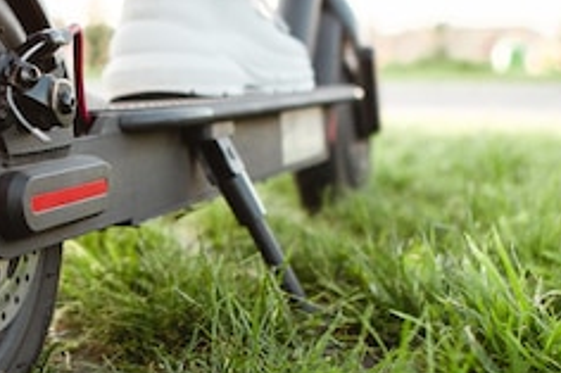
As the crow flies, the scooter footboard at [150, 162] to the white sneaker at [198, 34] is 13.0 cm.
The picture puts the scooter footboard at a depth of 78.8 cm.
